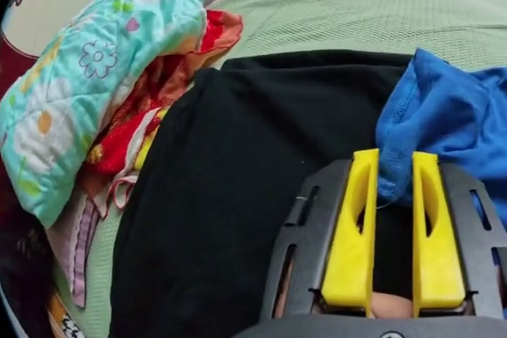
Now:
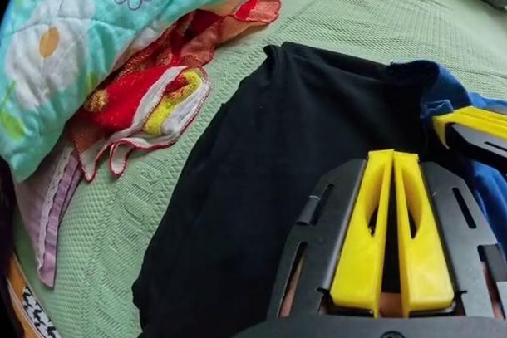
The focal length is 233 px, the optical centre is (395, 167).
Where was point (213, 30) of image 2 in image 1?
[180, 69]
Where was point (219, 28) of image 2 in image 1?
[185, 66]
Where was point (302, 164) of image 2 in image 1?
[218, 171]
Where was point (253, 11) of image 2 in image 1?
[217, 40]
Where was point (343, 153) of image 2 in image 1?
[258, 152]
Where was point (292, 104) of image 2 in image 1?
[214, 117]
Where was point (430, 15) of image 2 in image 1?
out of view
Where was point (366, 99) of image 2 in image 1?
[287, 91]
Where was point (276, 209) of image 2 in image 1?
[193, 218]
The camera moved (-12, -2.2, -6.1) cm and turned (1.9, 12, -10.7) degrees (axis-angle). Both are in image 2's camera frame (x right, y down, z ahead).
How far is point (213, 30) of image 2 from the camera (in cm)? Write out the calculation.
In image 1: (180, 69)
Lens distortion: too large to triangulate
Depth by eye ≈ 30.2 cm
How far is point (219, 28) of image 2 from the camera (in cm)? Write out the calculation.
In image 1: (185, 66)
Lens distortion: too large to triangulate
Depth by eye ≈ 30.8 cm
